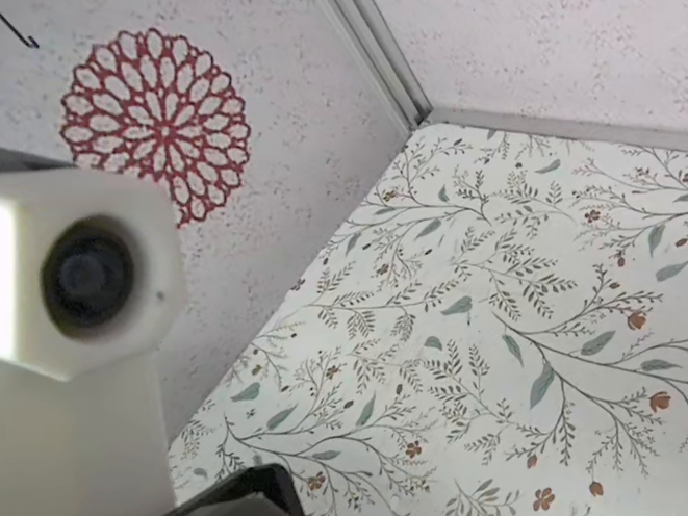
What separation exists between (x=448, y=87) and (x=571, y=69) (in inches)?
7.65

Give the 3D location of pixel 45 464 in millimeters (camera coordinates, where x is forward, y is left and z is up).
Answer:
(157, 55, -39)

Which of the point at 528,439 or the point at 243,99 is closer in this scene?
the point at 528,439

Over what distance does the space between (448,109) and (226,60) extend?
0.242 m

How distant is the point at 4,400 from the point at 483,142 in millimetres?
667

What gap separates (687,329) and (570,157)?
24.5 centimetres

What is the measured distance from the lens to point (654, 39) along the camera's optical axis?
23.07 inches

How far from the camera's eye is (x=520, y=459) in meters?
0.487

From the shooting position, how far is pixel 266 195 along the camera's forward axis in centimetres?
84.2

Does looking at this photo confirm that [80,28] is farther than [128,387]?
Yes

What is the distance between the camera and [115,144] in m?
0.748

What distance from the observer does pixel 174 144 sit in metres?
0.778

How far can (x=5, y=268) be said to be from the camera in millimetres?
138

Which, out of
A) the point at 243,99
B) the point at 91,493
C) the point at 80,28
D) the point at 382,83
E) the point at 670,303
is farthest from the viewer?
the point at 382,83

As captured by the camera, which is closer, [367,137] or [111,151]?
[111,151]

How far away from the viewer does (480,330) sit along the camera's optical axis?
1.945 feet

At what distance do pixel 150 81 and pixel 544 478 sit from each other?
1.668 feet

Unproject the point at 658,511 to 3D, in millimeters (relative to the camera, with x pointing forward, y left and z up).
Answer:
(399, -196, -151)

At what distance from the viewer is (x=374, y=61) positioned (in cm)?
88.0

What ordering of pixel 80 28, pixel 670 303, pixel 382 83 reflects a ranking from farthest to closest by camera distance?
1. pixel 382 83
2. pixel 80 28
3. pixel 670 303

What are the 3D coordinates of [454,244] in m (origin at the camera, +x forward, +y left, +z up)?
(0.686, -0.109, 0.012)

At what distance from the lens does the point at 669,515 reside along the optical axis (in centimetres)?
39.2

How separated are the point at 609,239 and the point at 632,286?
6.0 cm
